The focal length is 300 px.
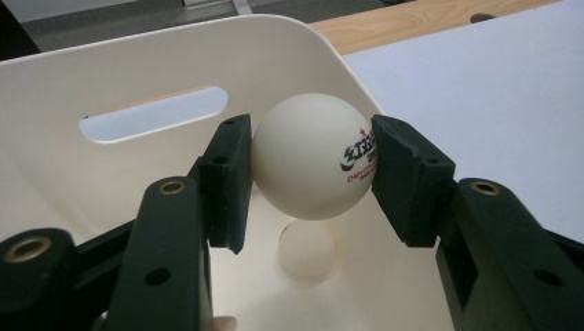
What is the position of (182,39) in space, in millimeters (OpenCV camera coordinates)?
(-54, -63, 147)

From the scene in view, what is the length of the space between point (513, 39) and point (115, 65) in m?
0.470

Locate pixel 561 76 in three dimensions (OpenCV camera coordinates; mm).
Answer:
(323, -107, 356)

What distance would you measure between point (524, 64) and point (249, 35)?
14.88 inches

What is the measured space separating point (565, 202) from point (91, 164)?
37.7 cm

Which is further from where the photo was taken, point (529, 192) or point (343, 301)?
point (529, 192)

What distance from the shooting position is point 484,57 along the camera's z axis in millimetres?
371

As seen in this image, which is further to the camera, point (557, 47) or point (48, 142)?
point (557, 47)

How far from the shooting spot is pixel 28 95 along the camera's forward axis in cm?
14.1

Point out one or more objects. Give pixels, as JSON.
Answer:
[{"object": "white ball", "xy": [314, 157]}]

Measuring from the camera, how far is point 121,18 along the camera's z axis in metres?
1.537

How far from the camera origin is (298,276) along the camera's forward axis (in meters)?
0.221

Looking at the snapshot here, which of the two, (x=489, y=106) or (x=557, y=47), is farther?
(x=557, y=47)

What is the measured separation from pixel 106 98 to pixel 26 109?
0.035 metres

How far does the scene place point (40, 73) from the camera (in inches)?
5.36

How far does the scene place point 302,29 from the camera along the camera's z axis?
145mm

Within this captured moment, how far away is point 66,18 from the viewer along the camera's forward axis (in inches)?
58.94

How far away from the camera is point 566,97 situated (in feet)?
1.104
